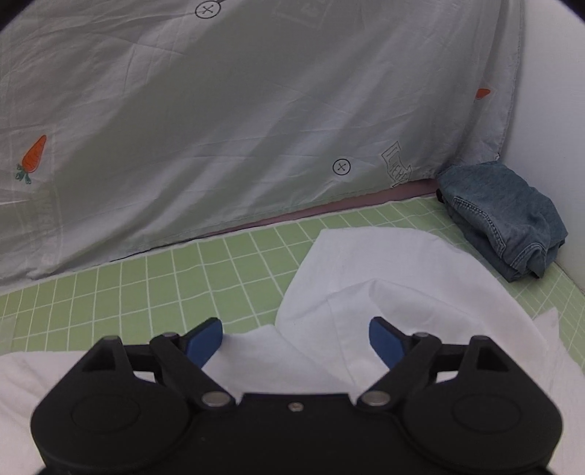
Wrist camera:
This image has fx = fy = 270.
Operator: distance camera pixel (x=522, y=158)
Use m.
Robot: Roughly 0.458 m from the viewpoint.
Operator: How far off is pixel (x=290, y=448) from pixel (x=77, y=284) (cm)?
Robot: Best guess: 38.5 cm.
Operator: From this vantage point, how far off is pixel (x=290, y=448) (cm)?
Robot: 4.3 cm.
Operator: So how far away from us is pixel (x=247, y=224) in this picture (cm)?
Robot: Its depth is about 40.0 cm.
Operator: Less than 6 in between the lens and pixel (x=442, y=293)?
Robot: no
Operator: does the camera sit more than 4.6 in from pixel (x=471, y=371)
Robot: no
